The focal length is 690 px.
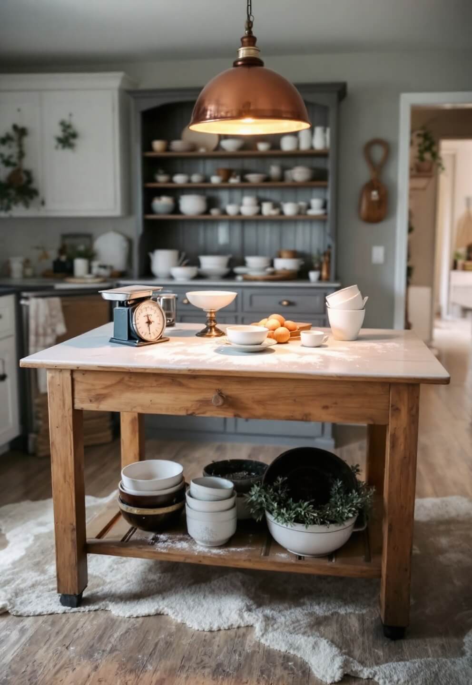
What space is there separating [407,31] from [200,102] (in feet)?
7.95

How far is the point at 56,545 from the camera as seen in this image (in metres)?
2.38

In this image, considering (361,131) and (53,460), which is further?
(361,131)

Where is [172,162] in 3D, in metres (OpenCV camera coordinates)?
(-0.45, -1.27, 4.85)

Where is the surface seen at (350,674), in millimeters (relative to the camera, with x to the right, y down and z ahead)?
(339, 985, 2033)

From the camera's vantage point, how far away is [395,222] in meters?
4.67

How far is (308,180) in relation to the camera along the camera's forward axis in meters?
4.49

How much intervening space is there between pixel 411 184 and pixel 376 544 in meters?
5.76

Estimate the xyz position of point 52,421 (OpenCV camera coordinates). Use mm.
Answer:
(-617, 266, 2307)

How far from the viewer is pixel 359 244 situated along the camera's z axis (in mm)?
4703

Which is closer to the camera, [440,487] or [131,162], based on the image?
[440,487]

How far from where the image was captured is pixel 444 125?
298 inches

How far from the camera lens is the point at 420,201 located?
782 cm

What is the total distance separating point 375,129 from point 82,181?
200 cm

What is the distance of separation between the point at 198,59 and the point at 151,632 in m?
3.76

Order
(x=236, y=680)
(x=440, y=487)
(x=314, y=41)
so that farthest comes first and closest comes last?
(x=314, y=41)
(x=440, y=487)
(x=236, y=680)

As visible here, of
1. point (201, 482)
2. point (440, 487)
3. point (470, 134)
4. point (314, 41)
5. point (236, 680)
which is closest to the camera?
point (236, 680)

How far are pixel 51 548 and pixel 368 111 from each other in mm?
3397

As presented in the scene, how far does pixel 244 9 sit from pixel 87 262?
1988 millimetres

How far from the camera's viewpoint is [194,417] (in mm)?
4457

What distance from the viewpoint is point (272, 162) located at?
4.71 m

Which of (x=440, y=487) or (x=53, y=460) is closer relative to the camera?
(x=53, y=460)

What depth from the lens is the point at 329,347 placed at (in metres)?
2.46
